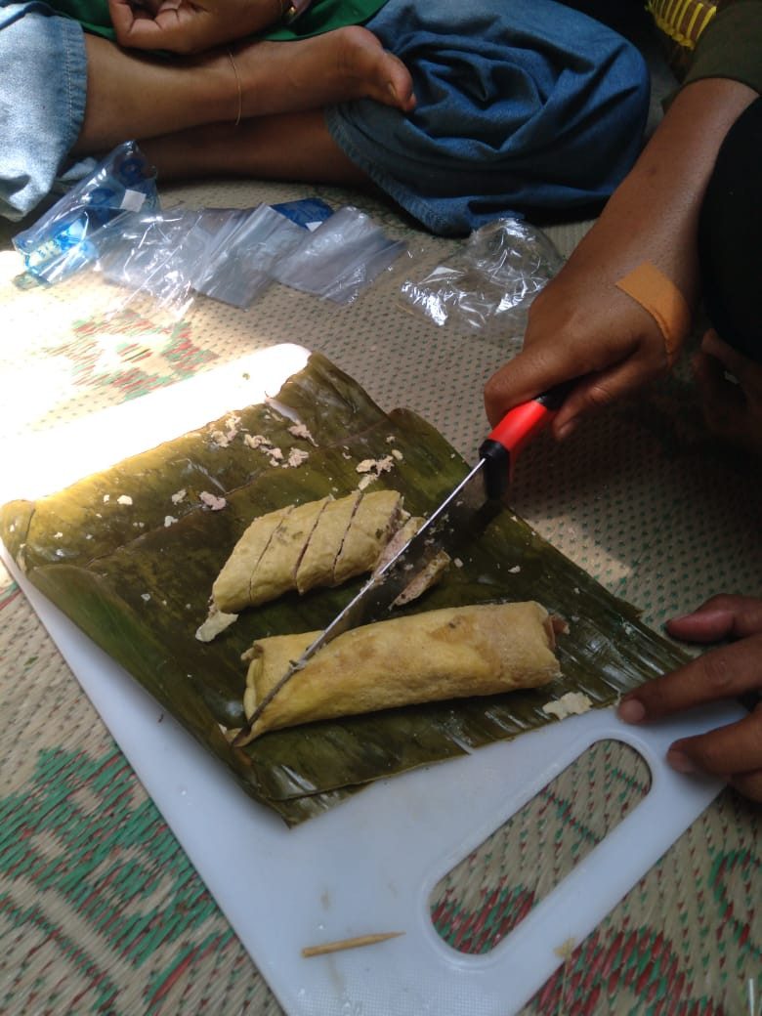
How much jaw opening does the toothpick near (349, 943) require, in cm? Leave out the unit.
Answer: 0.4
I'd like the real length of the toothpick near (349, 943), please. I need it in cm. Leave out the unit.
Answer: 4.6
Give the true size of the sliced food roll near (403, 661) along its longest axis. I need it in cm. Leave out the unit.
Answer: 15.6
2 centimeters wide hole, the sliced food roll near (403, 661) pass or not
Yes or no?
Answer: No.
